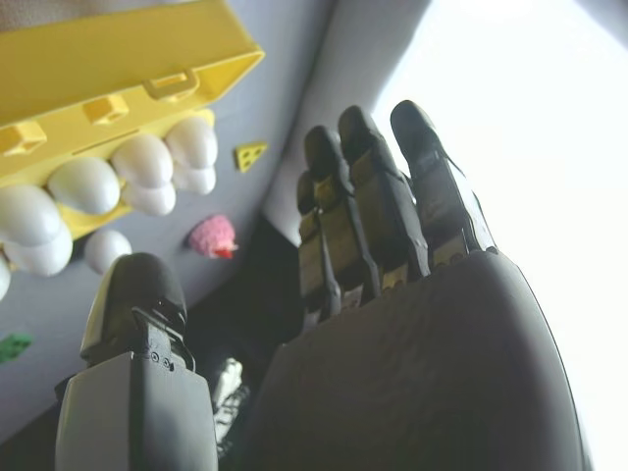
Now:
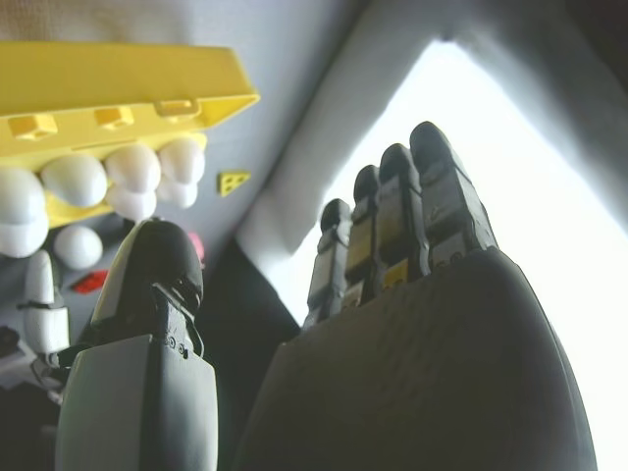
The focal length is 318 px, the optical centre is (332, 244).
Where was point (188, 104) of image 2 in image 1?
[184, 77]
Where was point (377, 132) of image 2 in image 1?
[405, 69]
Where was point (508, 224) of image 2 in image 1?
[573, 157]
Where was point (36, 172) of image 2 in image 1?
[42, 185]
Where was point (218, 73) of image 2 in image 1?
[211, 31]
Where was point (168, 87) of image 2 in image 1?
[156, 61]
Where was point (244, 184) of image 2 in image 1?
[262, 156]
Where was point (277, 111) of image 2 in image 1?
[284, 67]
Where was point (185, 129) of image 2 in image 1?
[189, 107]
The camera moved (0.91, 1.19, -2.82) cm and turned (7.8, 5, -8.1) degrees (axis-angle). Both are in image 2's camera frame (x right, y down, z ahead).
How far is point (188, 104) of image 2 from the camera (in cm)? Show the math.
In image 1: (184, 77)
Lens distortion: small
Without the rotation = (184, 77) rotated by (-7.8, -5, 8.1) degrees = (182, 103)
Shift in x = 182 − 188 = -6 px, too small to triangulate
Estimated depth ≈ 18.6 cm
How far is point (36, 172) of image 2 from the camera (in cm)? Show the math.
In image 1: (42, 185)
Lens distortion: small
Without the rotation = (42, 185) rotated by (-7.8, -5, 8.1) degrees = (5, 181)
Shift in x = 5 − 36 = -31 px
Pixels from centre = 5 − 332 = -327 px
Depth = (focal length × move right − pixels from centre × move ahead) / shift = (318 × 0.91 − (-327) × (-2.82)) / (-31) = (289.38 − 922.14) / (-31) = -632.76 / (-31) = 20.4 cm
